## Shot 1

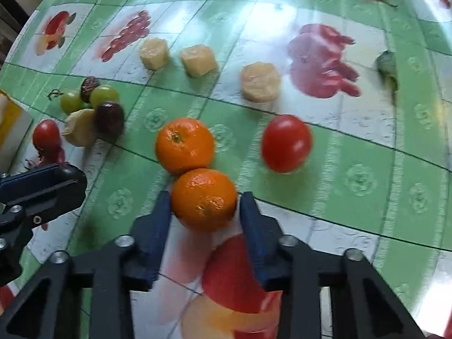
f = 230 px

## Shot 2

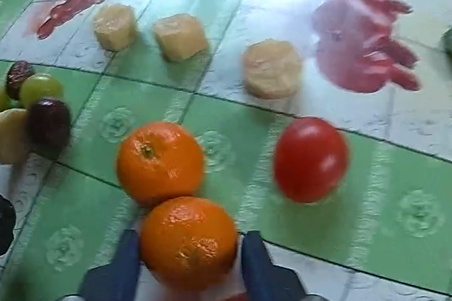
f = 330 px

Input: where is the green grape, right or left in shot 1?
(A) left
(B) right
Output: (A)
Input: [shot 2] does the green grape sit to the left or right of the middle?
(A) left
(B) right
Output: (A)
